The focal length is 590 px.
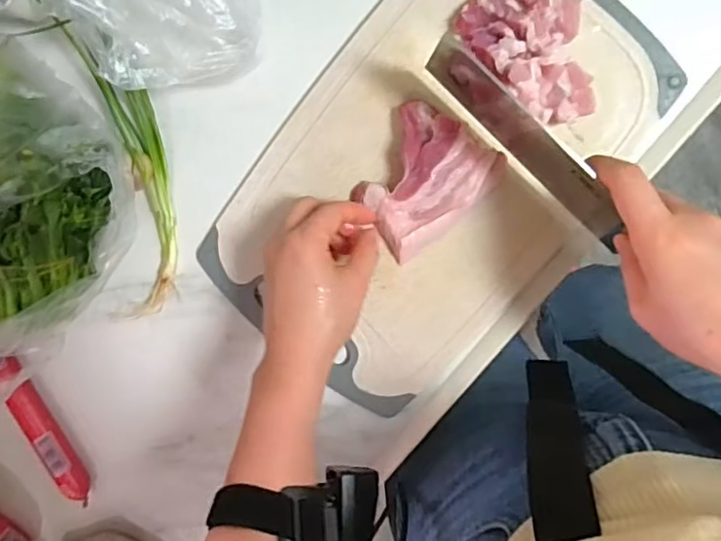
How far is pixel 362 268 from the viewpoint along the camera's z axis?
1.278 ft

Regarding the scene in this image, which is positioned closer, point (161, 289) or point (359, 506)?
point (359, 506)

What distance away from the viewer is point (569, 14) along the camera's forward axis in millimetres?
394

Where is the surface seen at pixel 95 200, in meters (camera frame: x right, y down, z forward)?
(-0.190, -0.050, 0.400)

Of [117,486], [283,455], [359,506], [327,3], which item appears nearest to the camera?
[283,455]

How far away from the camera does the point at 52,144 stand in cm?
36.9

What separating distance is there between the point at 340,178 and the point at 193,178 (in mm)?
119

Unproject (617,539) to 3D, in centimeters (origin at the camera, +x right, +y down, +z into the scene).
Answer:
(10.5, 10.9, 26.6)

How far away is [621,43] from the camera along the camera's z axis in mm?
406

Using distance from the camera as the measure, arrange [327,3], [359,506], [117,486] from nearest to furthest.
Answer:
[359,506] < [327,3] < [117,486]

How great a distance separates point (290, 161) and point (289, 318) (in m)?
0.133

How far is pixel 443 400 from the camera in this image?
466 mm

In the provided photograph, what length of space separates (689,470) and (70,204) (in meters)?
0.406

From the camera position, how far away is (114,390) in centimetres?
49.1

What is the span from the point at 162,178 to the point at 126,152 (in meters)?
0.034

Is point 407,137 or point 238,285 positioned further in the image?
point 238,285

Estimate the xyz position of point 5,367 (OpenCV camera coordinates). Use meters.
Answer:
(-0.296, 0.079, 0.474)

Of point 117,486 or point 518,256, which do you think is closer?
point 518,256

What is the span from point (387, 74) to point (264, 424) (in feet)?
0.831

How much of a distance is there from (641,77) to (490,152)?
116 millimetres

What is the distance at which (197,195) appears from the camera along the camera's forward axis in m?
0.454

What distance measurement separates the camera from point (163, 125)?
1.440 ft

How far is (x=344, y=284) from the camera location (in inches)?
14.88
